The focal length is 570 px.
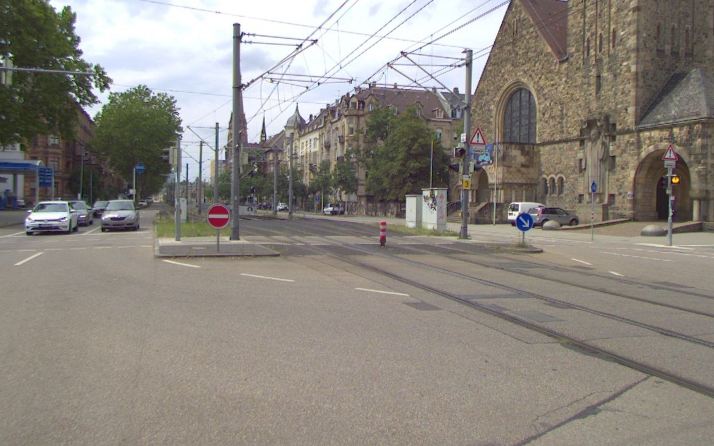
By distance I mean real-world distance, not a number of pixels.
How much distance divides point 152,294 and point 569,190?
43315 millimetres

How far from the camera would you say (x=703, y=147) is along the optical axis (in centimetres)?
3594

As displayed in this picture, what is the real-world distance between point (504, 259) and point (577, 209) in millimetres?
34128

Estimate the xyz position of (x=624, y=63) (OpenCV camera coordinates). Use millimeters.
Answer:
(19110, -11006, 41619)

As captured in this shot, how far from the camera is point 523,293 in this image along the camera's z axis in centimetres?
951

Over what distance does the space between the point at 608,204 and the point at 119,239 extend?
3518 cm

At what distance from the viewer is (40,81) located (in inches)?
1758

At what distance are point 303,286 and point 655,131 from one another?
1444 inches

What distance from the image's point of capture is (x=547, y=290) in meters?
9.81

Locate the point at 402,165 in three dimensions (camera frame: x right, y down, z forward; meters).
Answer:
(4.76, -5.96, 61.33)

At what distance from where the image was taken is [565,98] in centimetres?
4744

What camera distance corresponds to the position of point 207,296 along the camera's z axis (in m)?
8.72

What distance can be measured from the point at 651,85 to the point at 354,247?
32.3 m

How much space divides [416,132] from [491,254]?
1845 inches

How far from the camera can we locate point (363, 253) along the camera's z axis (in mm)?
16076

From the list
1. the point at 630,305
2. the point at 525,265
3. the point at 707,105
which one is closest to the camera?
the point at 630,305

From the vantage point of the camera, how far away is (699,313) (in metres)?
8.04

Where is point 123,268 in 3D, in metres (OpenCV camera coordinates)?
(-5.07, 0.94, 12.08)

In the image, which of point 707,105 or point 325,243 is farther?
point 707,105

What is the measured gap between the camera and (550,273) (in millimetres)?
12259

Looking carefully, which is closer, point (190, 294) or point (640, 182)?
point (190, 294)

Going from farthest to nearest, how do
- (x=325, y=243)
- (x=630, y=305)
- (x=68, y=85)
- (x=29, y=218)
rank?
(x=68, y=85)
(x=29, y=218)
(x=325, y=243)
(x=630, y=305)

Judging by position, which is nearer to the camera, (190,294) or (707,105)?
(190,294)
